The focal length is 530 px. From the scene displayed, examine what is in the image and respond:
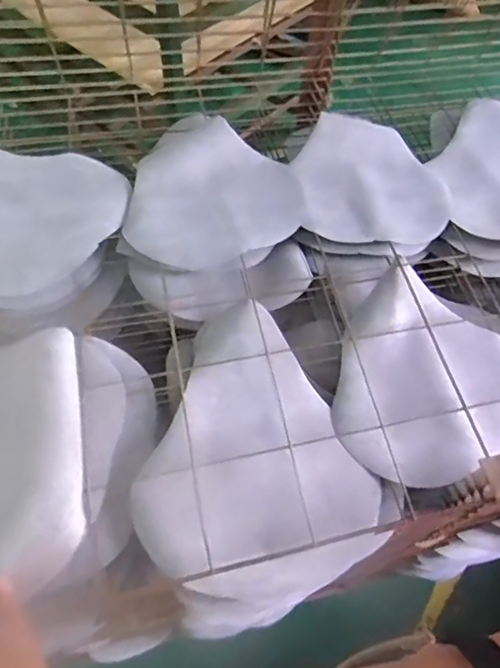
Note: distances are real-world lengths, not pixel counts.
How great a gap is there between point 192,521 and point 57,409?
16.6cm

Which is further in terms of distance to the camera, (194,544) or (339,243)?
(339,243)

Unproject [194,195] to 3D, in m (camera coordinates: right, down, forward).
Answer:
(-0.073, -0.186, 0.698)

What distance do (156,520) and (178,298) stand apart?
0.874 ft

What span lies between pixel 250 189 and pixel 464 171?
13.18 inches

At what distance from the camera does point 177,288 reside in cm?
69.5

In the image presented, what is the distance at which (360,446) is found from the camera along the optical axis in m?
0.591

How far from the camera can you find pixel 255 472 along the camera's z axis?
0.563 meters

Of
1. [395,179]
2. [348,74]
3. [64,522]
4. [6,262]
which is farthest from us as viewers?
[348,74]

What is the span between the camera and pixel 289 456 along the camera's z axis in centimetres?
56.6

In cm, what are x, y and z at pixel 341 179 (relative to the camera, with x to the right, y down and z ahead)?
(13.2, -22.3, 74.4)

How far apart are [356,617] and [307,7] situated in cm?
137.7

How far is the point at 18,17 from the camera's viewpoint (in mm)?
663

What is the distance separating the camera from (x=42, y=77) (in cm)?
77.7

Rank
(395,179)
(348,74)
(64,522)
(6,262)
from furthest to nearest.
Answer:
(348,74) → (395,179) → (6,262) → (64,522)

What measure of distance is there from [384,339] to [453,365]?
0.085 metres

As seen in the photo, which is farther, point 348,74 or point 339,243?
point 348,74

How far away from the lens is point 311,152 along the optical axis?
76.6 cm

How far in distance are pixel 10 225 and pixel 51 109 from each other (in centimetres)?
26.3

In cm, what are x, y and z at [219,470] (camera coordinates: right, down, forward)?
(-3.0, 13.3, 56.0)

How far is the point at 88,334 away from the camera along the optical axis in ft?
2.133

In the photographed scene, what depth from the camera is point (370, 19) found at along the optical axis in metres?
0.793

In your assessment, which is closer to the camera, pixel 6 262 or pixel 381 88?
pixel 6 262
